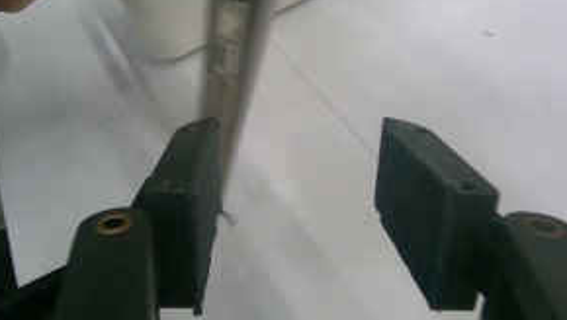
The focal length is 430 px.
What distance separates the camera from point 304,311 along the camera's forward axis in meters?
0.20

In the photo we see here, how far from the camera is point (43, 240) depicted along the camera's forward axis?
0.765 feet

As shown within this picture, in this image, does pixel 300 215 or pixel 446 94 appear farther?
pixel 446 94

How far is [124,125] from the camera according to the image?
27.0 cm

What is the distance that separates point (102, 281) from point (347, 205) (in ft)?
0.59

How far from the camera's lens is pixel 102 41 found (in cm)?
31.4

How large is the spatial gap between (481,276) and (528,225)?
0.50 inches

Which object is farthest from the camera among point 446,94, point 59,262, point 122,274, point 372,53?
point 372,53

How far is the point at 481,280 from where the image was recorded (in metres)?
0.08

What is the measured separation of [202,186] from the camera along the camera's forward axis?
8.2cm

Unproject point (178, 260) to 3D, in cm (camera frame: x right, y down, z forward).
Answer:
(-1.9, 1.8, 7.8)

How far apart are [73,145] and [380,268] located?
19.9 cm

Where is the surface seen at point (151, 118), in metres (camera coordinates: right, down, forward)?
(-0.086, -0.027, 0.271)

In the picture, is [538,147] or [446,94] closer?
[538,147]

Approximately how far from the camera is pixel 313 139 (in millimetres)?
250

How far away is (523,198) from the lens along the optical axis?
8.66 inches

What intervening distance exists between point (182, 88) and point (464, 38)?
7.46 inches

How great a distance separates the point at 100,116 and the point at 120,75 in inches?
1.44

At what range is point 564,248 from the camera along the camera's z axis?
6.7 centimetres

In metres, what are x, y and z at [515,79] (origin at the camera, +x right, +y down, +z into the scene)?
(0.139, -0.049, 0.259)

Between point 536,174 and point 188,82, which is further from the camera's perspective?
point 188,82

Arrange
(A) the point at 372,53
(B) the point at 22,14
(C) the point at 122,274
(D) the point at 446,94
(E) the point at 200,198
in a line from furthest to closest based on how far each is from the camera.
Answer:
(B) the point at 22,14
(A) the point at 372,53
(D) the point at 446,94
(E) the point at 200,198
(C) the point at 122,274

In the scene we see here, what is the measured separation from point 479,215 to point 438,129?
180 mm
